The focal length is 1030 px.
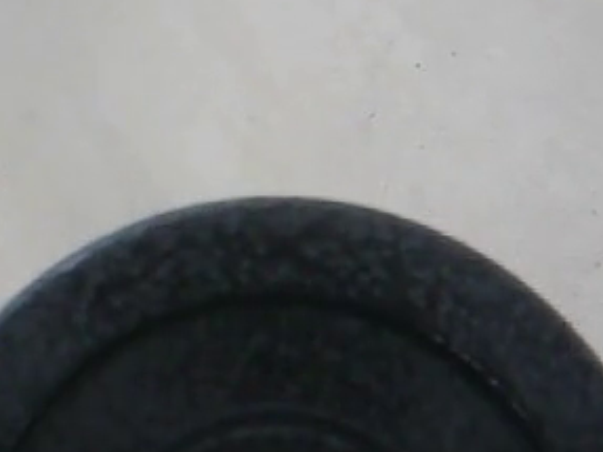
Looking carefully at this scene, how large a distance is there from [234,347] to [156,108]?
470 millimetres

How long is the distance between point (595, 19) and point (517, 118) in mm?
48

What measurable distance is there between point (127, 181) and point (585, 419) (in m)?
0.466

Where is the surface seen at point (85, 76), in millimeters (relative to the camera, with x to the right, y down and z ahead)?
(-130, -89, 622)

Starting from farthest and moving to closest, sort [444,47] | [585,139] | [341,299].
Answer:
[444,47]
[585,139]
[341,299]

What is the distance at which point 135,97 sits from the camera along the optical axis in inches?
22.94

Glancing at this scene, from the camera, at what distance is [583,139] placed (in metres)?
0.392

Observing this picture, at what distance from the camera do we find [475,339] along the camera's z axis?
107mm

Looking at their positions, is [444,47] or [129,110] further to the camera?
[129,110]

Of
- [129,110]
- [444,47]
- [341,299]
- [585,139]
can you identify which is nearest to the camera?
[341,299]

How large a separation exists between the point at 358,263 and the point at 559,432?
1.14 inches

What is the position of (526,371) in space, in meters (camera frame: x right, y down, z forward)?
(0.023, 0.015, 0.108)

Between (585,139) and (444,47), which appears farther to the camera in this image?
(444,47)

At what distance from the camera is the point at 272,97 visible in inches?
20.10

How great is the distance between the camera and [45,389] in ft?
0.355

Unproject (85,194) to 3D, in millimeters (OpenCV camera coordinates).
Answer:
(-121, -18, 577)

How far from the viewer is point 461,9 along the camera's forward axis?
45.6 centimetres

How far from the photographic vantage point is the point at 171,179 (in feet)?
1.754

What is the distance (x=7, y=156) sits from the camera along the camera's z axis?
0.641m

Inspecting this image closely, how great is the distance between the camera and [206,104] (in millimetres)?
541

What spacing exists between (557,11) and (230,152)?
0.174 m
